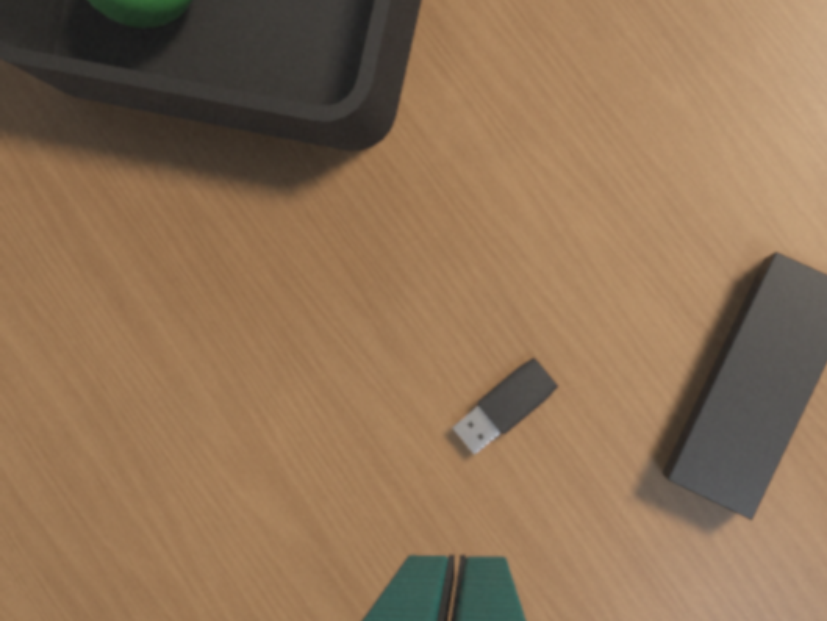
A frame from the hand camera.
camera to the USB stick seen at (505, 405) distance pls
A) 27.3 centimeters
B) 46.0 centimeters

A) 27.3 centimeters

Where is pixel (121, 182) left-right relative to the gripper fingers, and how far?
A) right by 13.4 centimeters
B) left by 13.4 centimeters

B) left by 13.4 centimeters

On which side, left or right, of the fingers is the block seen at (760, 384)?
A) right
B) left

A) right

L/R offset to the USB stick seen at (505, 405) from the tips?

right by 0.7 centimeters

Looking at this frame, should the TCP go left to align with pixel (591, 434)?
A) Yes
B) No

B) No

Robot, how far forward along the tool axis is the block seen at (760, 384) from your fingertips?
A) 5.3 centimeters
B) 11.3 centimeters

B) 11.3 centimeters

